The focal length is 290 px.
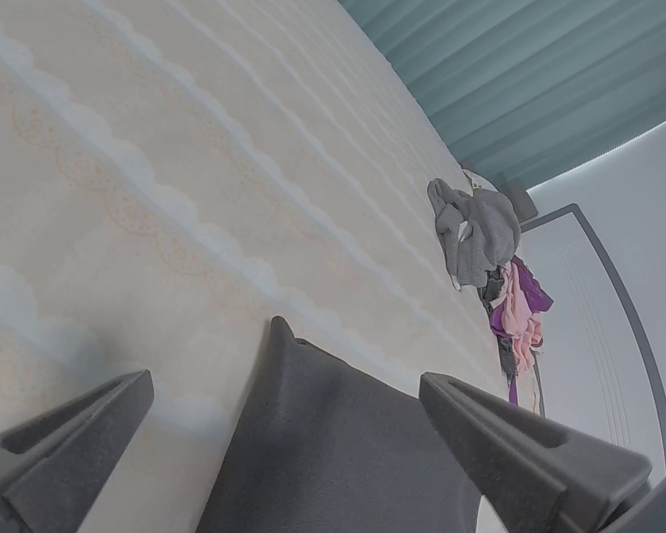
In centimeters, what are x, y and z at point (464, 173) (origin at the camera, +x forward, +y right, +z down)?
(133.1, 64.1, -43.0)

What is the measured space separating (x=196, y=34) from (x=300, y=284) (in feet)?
0.677

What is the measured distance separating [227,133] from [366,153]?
0.212 m

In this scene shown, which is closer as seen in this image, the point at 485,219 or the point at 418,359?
the point at 418,359

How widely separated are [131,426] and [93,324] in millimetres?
40

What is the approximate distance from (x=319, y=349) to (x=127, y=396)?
110 millimetres

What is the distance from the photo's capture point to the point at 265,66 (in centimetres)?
22.9

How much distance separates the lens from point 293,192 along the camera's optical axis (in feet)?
0.658

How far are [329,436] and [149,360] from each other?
0.322 feet

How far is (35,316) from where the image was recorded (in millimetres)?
67

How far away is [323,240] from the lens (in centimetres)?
21.0

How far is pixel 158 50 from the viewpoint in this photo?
136mm

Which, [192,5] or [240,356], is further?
[192,5]

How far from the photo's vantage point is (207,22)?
0.185 metres

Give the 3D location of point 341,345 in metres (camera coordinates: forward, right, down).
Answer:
(0.189, 0.006, 0.051)

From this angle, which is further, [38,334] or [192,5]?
[192,5]

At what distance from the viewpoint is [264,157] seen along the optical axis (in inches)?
7.37

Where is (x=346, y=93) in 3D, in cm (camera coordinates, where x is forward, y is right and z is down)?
(37.8, 2.4, -24.4)

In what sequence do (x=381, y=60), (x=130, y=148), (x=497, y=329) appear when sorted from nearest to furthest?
1. (x=130, y=148)
2. (x=497, y=329)
3. (x=381, y=60)

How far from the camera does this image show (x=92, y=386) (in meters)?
0.077

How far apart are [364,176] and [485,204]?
29.1 cm

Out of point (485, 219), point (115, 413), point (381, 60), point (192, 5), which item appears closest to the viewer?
point (115, 413)

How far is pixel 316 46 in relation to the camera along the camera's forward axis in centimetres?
36.9
